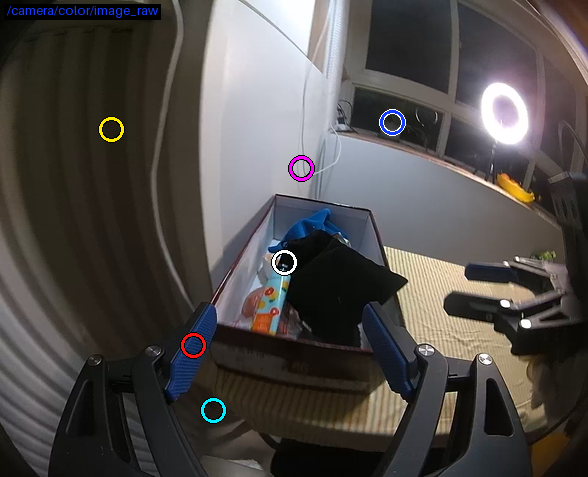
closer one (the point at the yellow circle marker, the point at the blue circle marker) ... The point at the yellow circle marker.
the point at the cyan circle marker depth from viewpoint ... 614 mm.
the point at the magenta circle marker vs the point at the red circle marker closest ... The point at the red circle marker.
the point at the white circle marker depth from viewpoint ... 261 mm.
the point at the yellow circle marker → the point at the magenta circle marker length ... 458 mm.
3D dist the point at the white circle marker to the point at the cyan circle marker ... 722 mm.
